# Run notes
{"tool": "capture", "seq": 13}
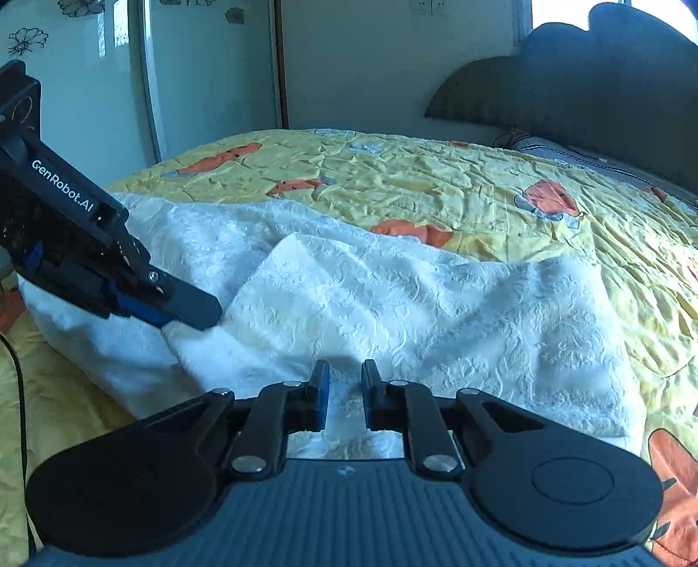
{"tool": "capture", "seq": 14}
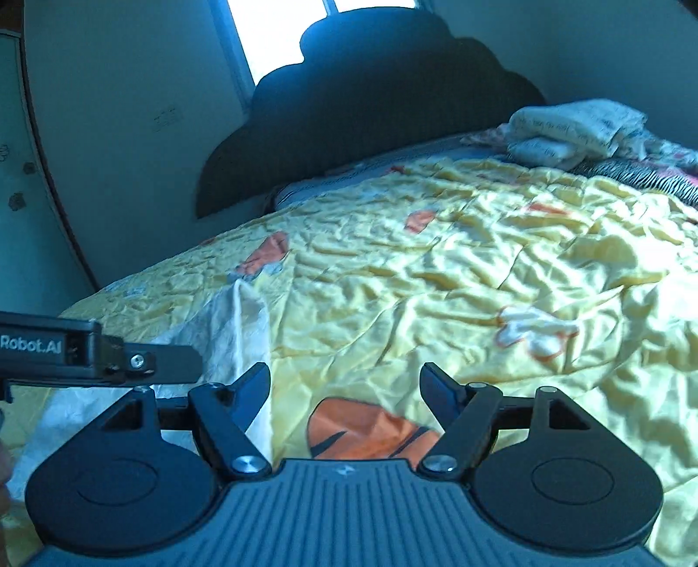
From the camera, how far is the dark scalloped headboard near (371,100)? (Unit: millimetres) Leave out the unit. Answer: 1367
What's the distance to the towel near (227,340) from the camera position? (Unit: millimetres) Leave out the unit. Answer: 215
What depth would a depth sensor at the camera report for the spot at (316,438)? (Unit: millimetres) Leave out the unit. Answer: 200
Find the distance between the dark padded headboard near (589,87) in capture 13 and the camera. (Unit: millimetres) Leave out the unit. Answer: 865
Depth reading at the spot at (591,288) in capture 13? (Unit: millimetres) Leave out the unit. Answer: 159
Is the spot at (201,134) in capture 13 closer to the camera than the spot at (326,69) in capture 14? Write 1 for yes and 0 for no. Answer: 1
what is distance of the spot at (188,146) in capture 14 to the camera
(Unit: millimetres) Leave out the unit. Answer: 1303
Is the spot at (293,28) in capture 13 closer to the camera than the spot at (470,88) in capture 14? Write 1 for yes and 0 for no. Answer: 1
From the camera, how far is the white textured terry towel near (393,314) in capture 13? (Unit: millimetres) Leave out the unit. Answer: 189
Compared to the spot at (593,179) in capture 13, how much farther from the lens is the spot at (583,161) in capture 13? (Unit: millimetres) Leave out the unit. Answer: 303
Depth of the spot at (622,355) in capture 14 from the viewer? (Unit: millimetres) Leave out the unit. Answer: 163
